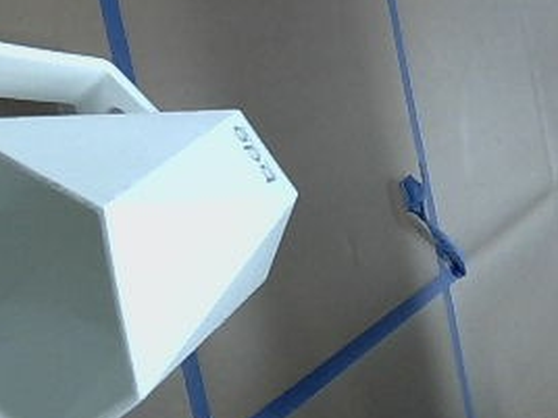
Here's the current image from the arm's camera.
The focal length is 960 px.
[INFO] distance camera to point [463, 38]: 0.62 m
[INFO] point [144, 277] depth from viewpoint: 0.21 m
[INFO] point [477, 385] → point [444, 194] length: 0.12 m
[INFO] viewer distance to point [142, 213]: 0.22 m
